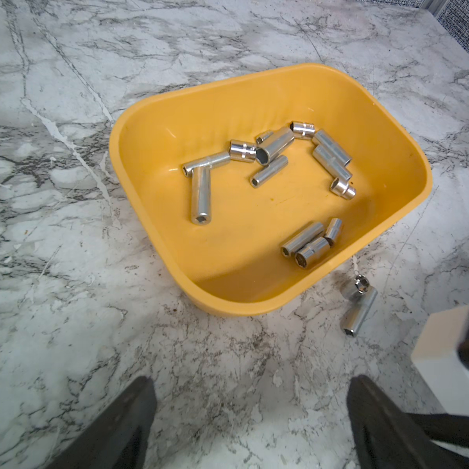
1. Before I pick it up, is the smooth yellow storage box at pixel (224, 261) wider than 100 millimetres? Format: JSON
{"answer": true}
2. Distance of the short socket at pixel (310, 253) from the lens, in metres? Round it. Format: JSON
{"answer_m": 0.22}
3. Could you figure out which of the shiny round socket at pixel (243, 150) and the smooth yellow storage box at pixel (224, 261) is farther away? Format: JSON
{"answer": "shiny round socket"}
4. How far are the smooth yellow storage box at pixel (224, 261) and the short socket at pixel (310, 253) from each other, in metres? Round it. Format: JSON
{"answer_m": 0.07}
